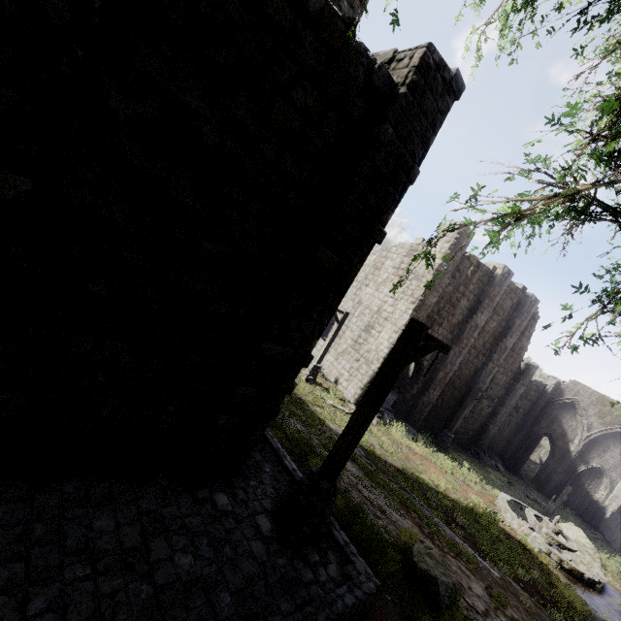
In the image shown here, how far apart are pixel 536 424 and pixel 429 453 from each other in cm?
1746

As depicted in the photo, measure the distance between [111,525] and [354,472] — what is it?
27.3ft

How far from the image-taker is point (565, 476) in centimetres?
2691

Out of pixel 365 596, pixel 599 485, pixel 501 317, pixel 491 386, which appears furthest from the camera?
pixel 599 485

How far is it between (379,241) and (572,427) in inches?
1263

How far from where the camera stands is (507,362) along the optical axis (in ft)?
79.5

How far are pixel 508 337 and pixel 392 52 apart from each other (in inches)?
876

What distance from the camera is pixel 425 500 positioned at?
11.8 m

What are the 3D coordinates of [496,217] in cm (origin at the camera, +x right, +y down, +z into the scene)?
(183, -91, 306)

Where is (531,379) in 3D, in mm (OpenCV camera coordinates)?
(18762, 5897, 26391)

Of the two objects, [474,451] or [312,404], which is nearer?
[312,404]

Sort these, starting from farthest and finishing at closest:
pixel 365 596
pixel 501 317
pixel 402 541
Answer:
pixel 501 317
pixel 402 541
pixel 365 596

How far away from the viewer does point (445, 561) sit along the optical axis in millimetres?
8914

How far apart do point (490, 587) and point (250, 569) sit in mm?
8067

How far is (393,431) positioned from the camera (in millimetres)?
16938

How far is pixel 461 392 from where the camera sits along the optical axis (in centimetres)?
2295

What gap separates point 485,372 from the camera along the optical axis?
2278 centimetres

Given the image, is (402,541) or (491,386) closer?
(402,541)

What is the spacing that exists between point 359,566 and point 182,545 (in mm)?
3495

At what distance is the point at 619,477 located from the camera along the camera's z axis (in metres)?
25.5

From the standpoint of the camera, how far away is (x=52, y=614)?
133 inches

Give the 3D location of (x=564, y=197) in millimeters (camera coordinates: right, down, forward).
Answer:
(2381, -1061, 2914)

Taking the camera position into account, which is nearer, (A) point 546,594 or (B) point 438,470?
(A) point 546,594
